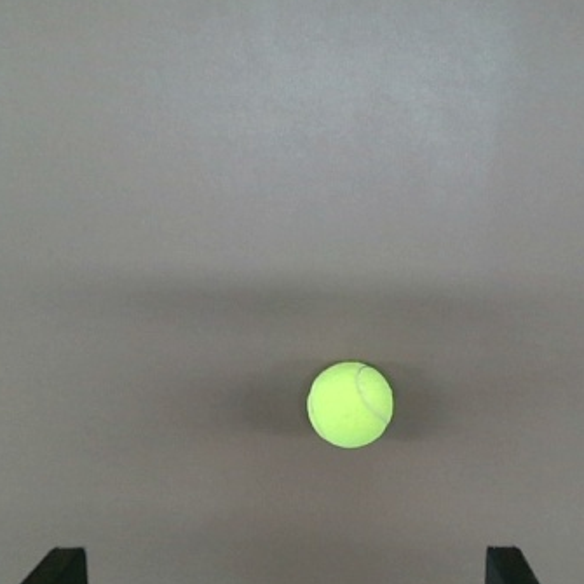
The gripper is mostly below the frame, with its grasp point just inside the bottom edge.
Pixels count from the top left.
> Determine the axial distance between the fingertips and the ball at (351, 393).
0.307 m
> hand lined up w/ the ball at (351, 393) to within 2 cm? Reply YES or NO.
NO
